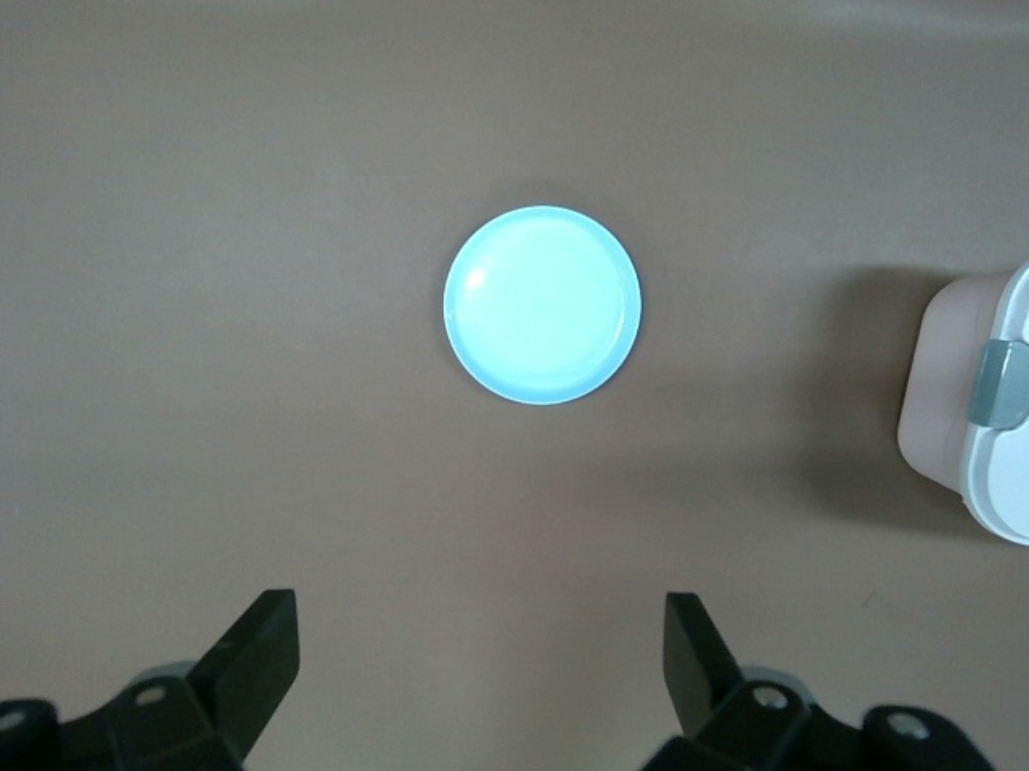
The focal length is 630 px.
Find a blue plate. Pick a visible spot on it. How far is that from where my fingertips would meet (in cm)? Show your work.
Where the fingertips would meet: pixel (480, 627), depth ~ 16.4 cm
Blue plate: pixel (541, 297), depth ~ 59.9 cm
Ahead = object depth - fingertip depth = 59.9 - 16.4 = 43.5 cm
Right of the fingertips ~ 3.1 cm
Down from the fingertips ~ -15.3 cm
Total distance = sqrt(ahead**2 + right**2 + down**2) = sqrt(43.5**2 + 3.1**2 + (-15.3)**2) = 46.2 cm
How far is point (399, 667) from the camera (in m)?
0.655
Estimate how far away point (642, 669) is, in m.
0.654
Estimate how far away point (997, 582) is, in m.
0.640
